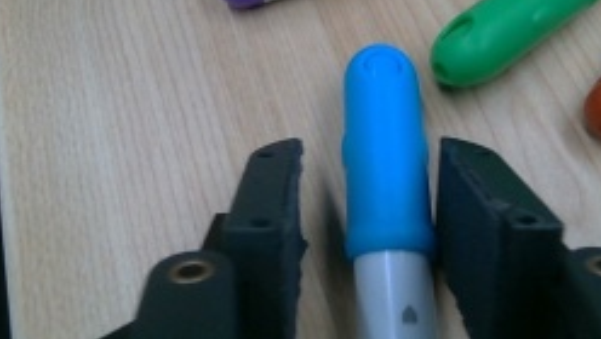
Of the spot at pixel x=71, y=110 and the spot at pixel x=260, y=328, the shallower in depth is the spot at pixel x=260, y=328.
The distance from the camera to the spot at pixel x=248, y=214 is 7.2 centimetres.
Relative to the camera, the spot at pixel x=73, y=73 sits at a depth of 13.2 centimetres.
